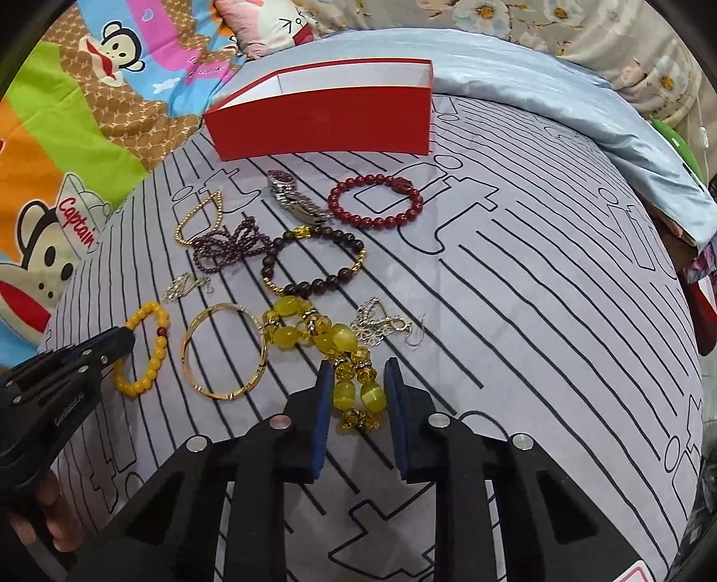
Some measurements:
- When you look at this picture and think about how far things are from the camera, which would you say is nearer, the surface at (326,463) or the surface at (127,348)?
- Closer: the surface at (326,463)
- The surface at (445,186) vs the surface at (227,460): how much deeper into the scene is the first, in m?
- Roughly 0.130 m.
- depth of the surface at (159,316)
Answer in m.
- Maybe 0.157 m.
- Next: the surface at (294,229) or the surface at (545,299), which is closer to the camera?
- It's the surface at (545,299).
- Distance from the surface at (227,460) to the surface at (127,348), in m?
- roughly 0.147 m
- Tell me how far it is between the surface at (445,186) and the surface at (545,299). Answer in m.
- Around 0.113 m.
